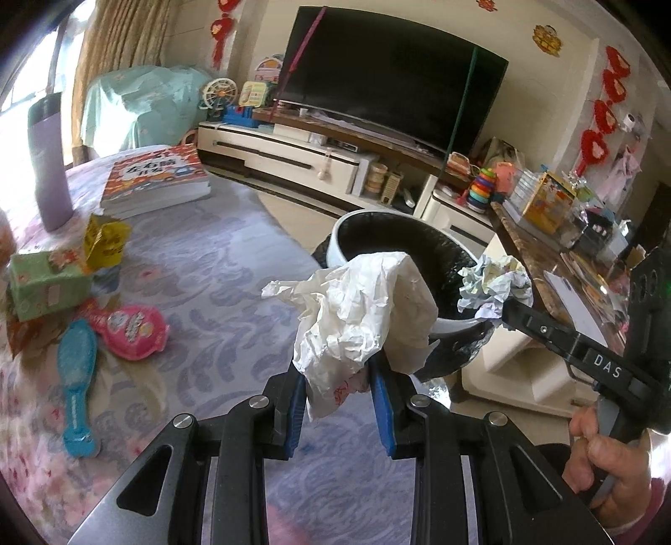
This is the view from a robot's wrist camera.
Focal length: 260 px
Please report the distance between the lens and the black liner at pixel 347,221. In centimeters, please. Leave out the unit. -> 30.0
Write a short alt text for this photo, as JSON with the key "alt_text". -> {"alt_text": "A gripper holds a crumpled white tissue near a lined bin in a living room, while a second gripper at the right holds another crumpled piece."}
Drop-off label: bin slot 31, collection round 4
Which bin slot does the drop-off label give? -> The label gives bin slot 31.
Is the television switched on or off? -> Switched off
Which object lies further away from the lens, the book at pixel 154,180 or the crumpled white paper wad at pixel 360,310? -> book
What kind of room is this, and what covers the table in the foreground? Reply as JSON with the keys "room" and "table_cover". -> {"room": "living room", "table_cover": "patterned floral tablecloth"}
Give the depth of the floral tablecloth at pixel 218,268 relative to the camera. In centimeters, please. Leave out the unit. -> 21.9
